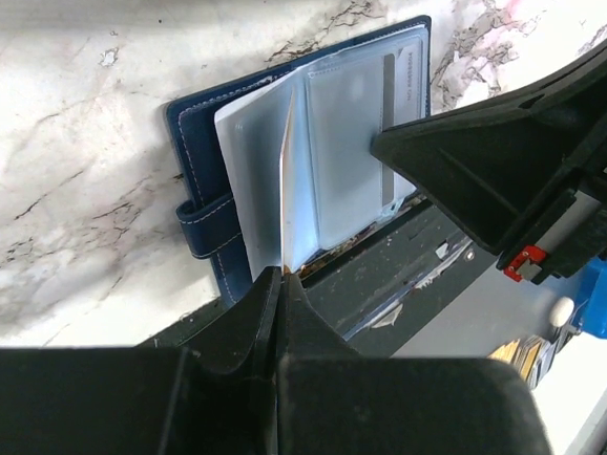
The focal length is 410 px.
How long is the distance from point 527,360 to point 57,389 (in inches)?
29.27

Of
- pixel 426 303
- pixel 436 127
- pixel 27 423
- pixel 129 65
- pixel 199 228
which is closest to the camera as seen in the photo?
pixel 27 423

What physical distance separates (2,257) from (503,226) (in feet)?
0.631

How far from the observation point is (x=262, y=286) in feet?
0.406

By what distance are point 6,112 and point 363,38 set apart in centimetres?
15.2

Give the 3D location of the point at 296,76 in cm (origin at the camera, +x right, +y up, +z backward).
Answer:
(-0.3, 6.3, -17.1)

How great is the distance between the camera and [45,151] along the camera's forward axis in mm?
129

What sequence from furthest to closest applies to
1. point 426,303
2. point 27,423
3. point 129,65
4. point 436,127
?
1. point 426,303
2. point 436,127
3. point 129,65
4. point 27,423

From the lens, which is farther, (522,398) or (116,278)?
(116,278)

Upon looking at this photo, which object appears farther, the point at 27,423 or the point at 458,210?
the point at 458,210

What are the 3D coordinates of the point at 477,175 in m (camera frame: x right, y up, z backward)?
(0.076, 0.023, -0.181)

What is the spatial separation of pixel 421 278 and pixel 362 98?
0.182 meters

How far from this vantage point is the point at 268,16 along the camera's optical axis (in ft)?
0.533

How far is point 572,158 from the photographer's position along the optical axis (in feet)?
0.476

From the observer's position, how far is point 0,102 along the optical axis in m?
0.117

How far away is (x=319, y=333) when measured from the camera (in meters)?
0.088

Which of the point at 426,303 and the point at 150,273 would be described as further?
the point at 426,303

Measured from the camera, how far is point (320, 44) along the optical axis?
184 mm

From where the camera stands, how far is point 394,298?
0.317m

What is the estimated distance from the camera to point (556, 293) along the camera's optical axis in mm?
658

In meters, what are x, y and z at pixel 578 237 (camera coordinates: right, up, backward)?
(0.099, -0.004, -0.149)

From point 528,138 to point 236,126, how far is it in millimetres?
113

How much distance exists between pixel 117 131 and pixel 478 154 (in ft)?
0.473
